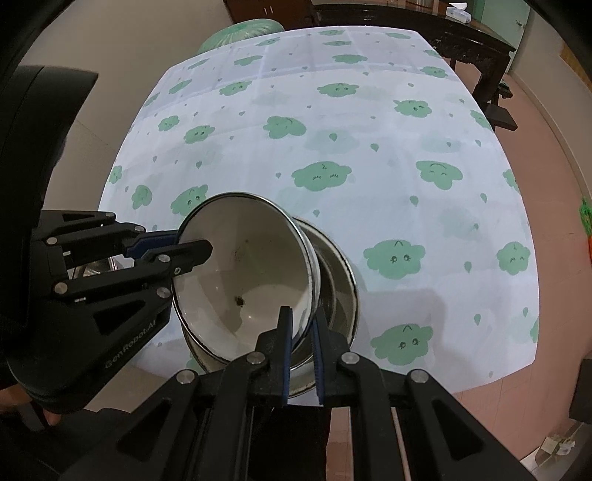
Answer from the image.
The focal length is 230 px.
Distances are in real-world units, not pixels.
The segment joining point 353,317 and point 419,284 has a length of 10.7 cm.
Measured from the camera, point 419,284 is 22.0 cm away.
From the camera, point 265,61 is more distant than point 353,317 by 19.9 cm.
